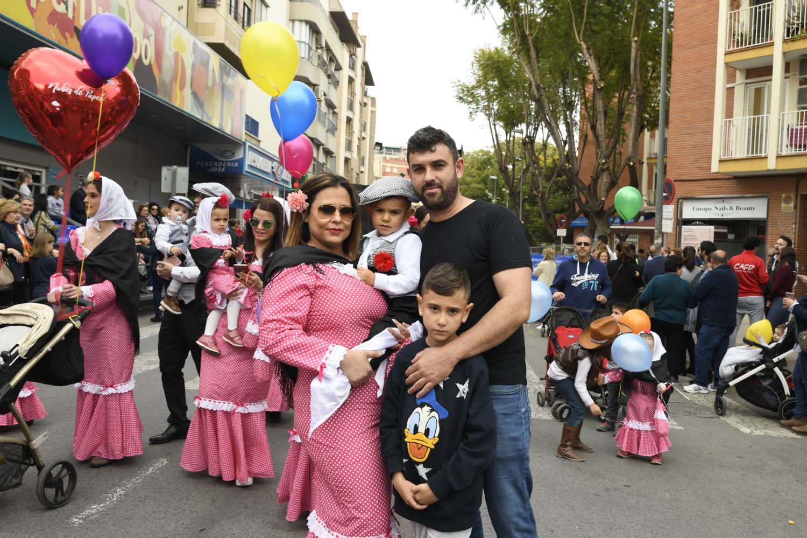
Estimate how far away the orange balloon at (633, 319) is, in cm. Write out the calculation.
Edges: (619, 321), (650, 321)
Actual size ≈ 28.7 cm
Size in the image = 650 − 619 = 31 px
Focal length ≈ 660 px
Distance from the camera = focal length × actual size / size in the image = 660 × 28.7 / 31 = 611.0 cm
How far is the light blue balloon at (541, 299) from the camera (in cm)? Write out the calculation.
Edges: (537, 280), (533, 322)
Actual size ≈ 35.6 cm
Size in the image = √((537 − 533)² + (322 − 280)²) = 42 px
Distance from the camera = focal length × actual size / size in the image = 660 × 35.6 / 42 = 559.4 cm
